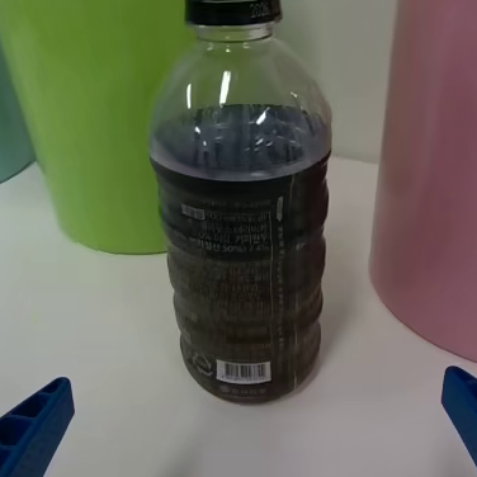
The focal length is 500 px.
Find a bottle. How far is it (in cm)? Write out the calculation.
Pixel: (240, 179)
Opposite edges: (155, 173), (326, 173)
Apparent span = 326 − 155 = 171 px
True span ≈ 6.0 cm
Distance from the camera = focal length × true span ÷ apparent span = 500 × 6.0 ÷ 171 = 17.5 cm
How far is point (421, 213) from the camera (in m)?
0.23
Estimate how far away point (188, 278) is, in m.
0.19
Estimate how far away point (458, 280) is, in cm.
22.8
